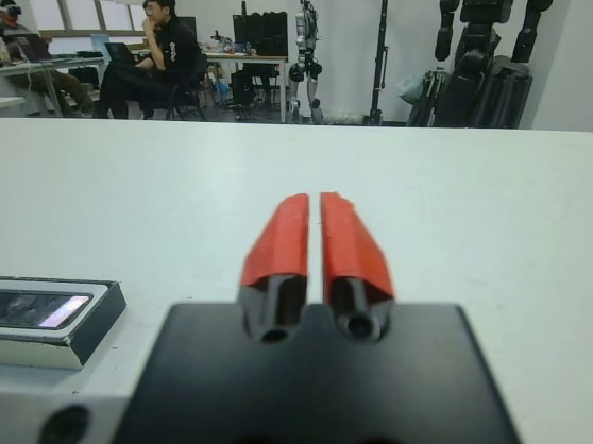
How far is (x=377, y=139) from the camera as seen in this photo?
0.579 meters

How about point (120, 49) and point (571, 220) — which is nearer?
point (571, 220)

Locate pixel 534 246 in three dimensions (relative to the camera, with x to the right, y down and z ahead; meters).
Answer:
(0.206, 0.022, 0.264)

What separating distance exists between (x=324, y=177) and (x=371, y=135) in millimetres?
247

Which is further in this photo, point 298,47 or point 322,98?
point 322,98

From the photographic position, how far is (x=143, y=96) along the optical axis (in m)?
2.320

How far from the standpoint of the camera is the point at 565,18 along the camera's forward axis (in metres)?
1.466

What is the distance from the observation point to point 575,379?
0.154 m

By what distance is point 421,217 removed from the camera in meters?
0.314

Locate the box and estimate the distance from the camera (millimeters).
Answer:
(36, 321), 172 millimeters

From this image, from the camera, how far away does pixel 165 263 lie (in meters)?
0.249

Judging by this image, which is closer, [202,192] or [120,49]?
[202,192]

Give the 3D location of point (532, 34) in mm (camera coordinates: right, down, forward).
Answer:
(964, -766, 1250)

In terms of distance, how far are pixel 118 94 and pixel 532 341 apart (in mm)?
2742

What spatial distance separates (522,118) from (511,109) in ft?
0.295

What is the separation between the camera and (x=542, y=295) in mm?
210

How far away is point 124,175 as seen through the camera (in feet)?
1.361

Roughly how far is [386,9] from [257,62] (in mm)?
1048
